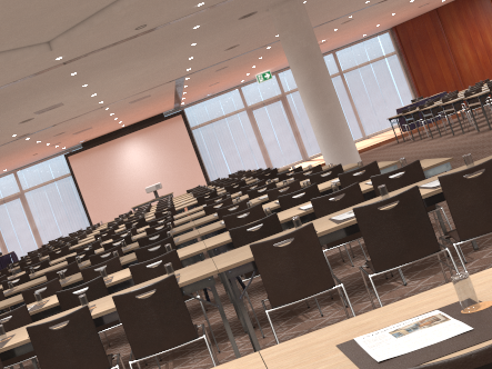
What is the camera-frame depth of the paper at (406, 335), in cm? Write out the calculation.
Opposite edges: (354, 339), (472, 329)
Physical size across the line of sight ≈ 35.9 cm
Size in the image = √((472 − 354)² + (339 − 329)²) = 118 px
Focal length ≈ 980 px
Depth = focal length × physical size / size in the image = 980 × 35.9 / 118 = 298.2 cm
